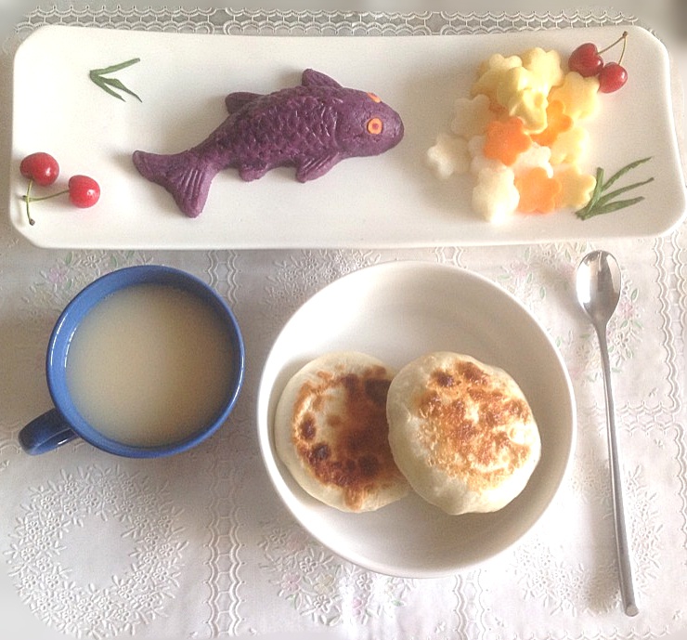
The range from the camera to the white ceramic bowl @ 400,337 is 22 inches.
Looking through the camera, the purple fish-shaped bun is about 22 inches away.
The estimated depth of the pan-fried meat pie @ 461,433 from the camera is 20 inches.
